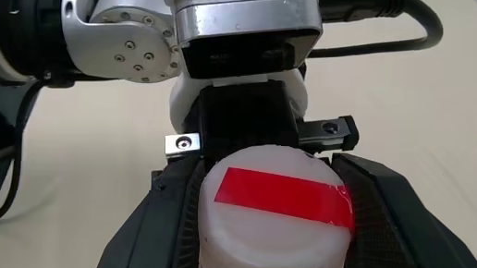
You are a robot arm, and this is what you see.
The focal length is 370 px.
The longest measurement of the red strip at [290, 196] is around 3.1 cm.
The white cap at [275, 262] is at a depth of 7.5 cm.
